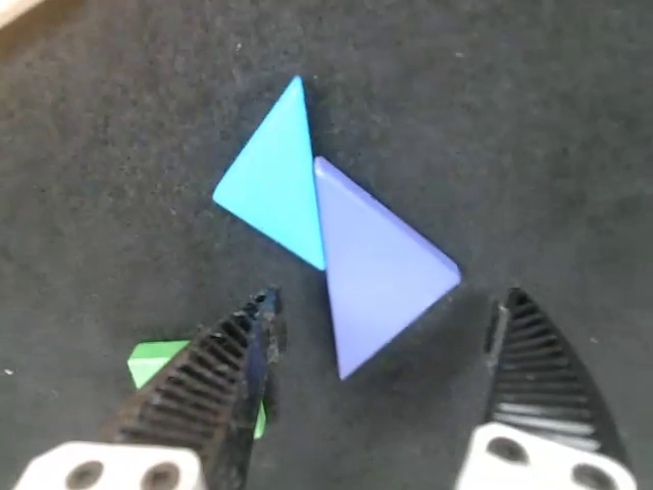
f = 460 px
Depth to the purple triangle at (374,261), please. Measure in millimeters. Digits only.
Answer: 124
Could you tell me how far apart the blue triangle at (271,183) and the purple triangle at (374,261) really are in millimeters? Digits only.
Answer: 35
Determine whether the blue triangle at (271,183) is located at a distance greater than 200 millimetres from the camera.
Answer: no
